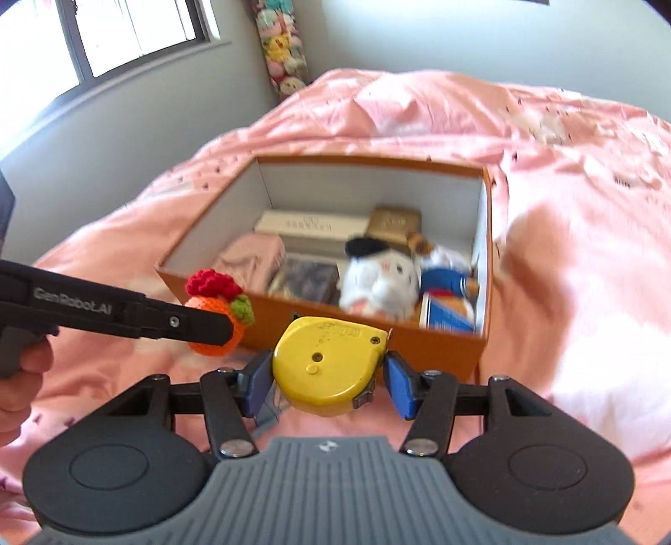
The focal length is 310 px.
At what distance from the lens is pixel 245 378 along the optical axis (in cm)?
9.2

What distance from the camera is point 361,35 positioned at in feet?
4.840

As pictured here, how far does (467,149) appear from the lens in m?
0.466

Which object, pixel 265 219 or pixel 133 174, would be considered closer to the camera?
pixel 265 219

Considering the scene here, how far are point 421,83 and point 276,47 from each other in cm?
154.4

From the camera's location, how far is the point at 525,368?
0.210 m

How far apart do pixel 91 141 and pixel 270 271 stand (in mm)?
1301

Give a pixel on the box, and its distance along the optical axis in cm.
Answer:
(444, 348), 18.4 cm

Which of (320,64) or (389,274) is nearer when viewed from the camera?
(389,274)

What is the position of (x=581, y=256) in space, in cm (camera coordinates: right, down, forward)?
(22.2, -2.0, 20.8)

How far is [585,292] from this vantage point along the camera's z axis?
0.184m

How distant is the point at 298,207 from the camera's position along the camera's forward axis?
0.427 meters

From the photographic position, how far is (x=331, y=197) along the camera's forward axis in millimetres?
399

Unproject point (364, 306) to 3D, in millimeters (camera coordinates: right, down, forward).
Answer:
(29, 21, 254)

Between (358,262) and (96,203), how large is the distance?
1358mm

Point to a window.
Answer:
(105, 33)

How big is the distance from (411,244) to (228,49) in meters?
1.813

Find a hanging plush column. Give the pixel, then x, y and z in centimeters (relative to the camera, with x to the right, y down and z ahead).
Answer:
[281, 45], at (-30.3, -147.8, 154.9)

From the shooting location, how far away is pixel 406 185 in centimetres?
34.9

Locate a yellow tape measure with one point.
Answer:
(329, 367)
